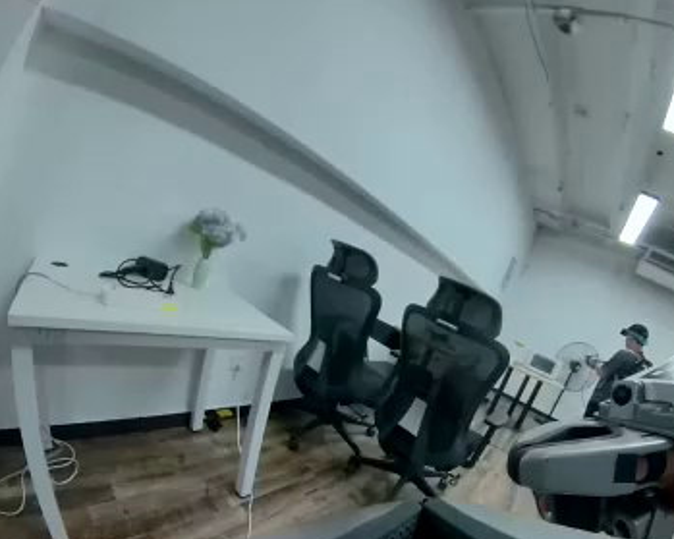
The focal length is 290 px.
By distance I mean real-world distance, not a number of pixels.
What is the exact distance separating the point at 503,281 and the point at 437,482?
356.5cm

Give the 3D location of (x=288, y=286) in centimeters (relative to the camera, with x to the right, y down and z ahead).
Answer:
(-28.0, 9.7, 175.8)

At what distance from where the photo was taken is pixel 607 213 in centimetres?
325.3

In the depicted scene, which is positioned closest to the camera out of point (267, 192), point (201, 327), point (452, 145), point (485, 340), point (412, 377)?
point (201, 327)

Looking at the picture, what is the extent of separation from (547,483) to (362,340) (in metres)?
1.357

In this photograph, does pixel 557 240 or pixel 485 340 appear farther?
pixel 557 240

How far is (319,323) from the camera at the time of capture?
1.663 metres

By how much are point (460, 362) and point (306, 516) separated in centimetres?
98.6

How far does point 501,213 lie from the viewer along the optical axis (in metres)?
3.323

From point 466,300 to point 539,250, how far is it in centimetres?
458.9

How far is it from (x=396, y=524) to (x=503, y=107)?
11.497 ft

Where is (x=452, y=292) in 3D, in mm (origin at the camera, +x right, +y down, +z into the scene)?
(473, 83, 1145)

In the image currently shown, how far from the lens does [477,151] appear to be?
2.547m

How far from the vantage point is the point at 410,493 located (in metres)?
1.281

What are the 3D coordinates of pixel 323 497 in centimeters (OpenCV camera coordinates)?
(-13.1, 108.9, 117.6)

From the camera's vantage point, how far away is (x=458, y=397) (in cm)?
100.9

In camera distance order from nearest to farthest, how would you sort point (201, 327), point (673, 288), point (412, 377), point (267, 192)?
point (201, 327)
point (412, 377)
point (267, 192)
point (673, 288)

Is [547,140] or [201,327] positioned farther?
[547,140]

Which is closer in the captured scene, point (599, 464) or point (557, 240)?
point (599, 464)

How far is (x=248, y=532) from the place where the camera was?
88.0 cm

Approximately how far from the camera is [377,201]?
6.246ft

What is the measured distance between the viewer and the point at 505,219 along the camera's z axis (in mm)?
3456

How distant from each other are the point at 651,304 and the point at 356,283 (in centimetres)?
504.1
